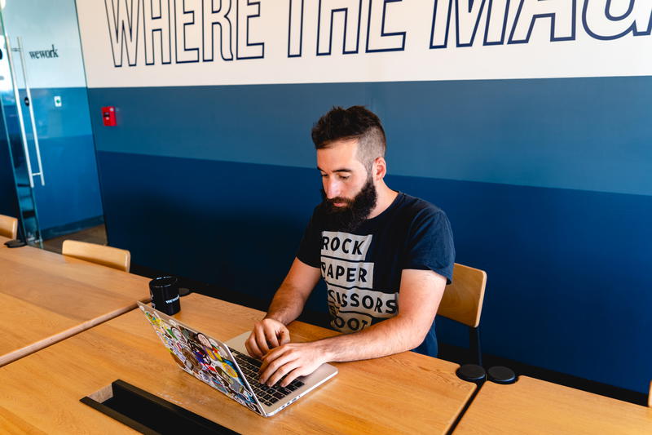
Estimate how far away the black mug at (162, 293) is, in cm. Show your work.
Edges: (169, 275), (169, 315)
Actual size ≈ 13.1 cm
Apparent size = 315 - 275 = 40 px
Focal length ≈ 470 px
Distance from the camera = focal length · actual size / apparent size = 470 · 13.1 / 40 = 153.9 cm
